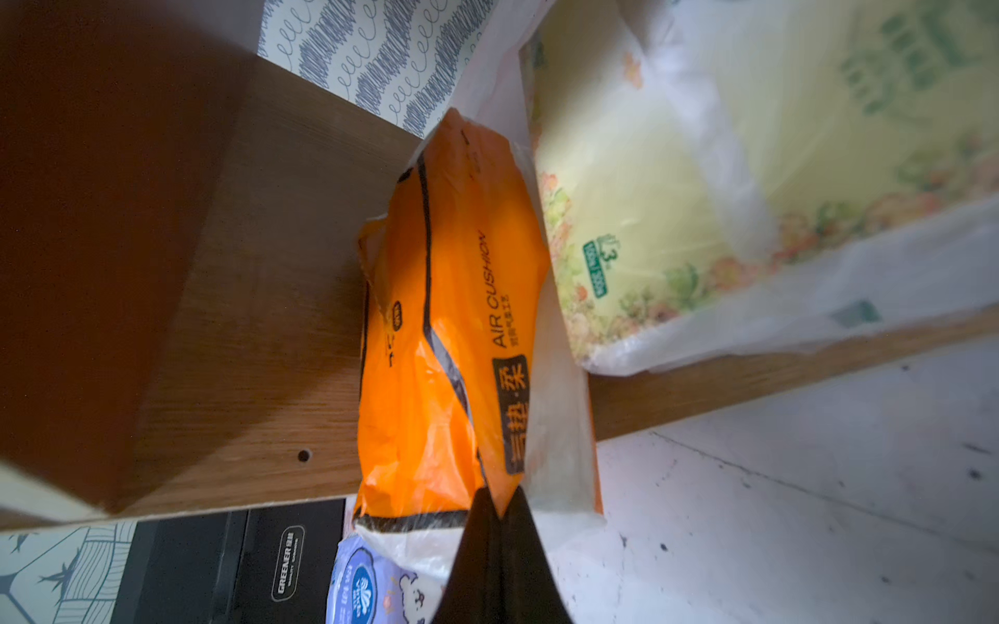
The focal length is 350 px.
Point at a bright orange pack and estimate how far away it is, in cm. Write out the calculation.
Pixel: (456, 269)
Edge pixels: (450, 525), (456, 112)
Apparent size = √((456 - 450)² + (525 - 112)²) = 413 px
Physical size ≈ 13.8 cm
Depth = focal length × physical size / apparent size = 350 × 13.8 / 413 = 11.7 cm
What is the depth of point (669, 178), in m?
0.08
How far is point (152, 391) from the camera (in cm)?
13.5
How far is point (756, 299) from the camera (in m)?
0.07
